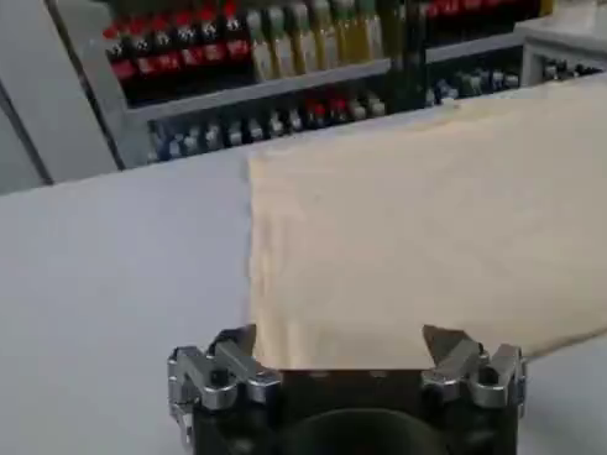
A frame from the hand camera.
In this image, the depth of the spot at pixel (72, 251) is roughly 46 cm.
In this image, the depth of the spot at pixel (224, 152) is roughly 65 cm.
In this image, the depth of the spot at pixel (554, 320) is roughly 26 cm.
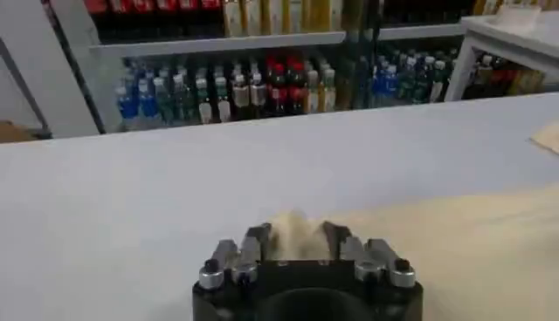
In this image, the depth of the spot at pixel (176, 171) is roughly 30 cm.
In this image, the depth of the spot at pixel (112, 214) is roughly 26 cm.
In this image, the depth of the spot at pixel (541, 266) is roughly 21 cm.
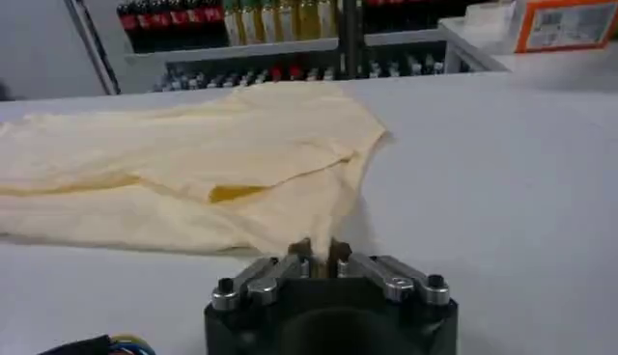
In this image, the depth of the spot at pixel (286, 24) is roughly 119 cm.
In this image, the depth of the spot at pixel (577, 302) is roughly 17 cm.
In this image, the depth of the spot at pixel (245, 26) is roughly 121 cm.
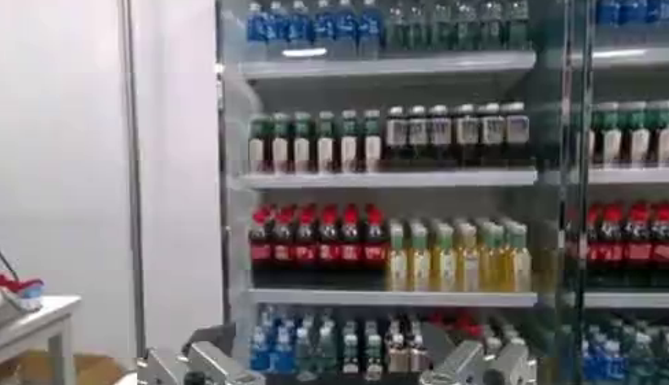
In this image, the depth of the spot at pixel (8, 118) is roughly 215 cm.
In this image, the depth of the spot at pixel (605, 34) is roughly 143 cm.
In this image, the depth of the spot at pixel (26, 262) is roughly 214 cm.
